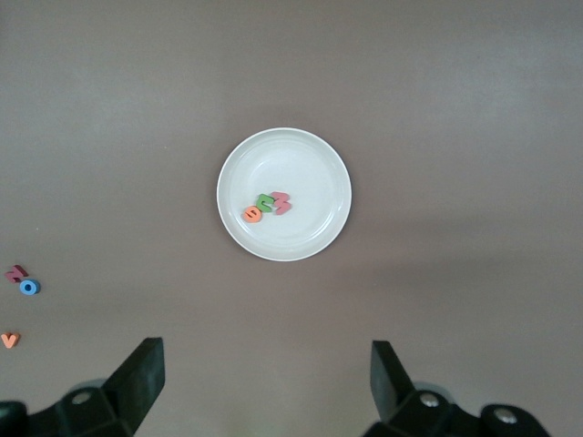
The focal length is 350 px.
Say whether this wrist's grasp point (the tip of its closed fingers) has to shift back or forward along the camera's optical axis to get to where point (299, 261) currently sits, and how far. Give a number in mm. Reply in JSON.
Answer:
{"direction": "forward", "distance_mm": 401}

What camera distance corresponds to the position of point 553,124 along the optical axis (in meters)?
0.532

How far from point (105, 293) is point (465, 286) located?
1.936ft

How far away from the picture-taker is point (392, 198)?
548mm

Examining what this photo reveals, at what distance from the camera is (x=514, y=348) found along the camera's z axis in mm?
600

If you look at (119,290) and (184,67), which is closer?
(184,67)

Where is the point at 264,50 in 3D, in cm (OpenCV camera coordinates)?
(-4.2, -24.3, 50.2)

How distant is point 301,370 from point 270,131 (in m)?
0.399

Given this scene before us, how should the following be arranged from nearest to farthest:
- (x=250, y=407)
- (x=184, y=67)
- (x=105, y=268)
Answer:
(x=184, y=67)
(x=105, y=268)
(x=250, y=407)

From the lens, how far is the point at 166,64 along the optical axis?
1.649ft

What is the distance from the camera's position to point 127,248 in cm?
55.4

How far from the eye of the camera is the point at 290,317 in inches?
22.96

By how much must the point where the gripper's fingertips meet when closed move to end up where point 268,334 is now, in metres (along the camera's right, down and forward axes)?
(-0.032, 0.132, 0.424)

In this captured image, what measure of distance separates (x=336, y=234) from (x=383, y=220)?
0.269 feet

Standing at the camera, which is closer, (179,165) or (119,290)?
(179,165)

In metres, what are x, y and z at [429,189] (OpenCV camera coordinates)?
(0.211, -0.047, 0.546)

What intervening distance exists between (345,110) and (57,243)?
0.491m

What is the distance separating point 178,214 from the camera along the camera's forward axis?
545 millimetres

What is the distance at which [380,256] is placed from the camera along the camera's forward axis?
0.566m

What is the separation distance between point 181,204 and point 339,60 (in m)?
0.317

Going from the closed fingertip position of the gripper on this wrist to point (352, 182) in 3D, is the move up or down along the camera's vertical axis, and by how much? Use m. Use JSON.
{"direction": "up", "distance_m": 0.117}

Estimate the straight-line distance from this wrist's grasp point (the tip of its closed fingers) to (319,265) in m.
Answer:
0.406

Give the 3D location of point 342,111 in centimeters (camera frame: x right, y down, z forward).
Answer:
(7.1, -16.1, 52.1)

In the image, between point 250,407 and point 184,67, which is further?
point 250,407

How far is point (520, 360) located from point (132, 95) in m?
0.764

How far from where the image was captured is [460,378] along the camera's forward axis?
24.05 inches

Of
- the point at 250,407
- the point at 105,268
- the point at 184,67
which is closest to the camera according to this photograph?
the point at 184,67
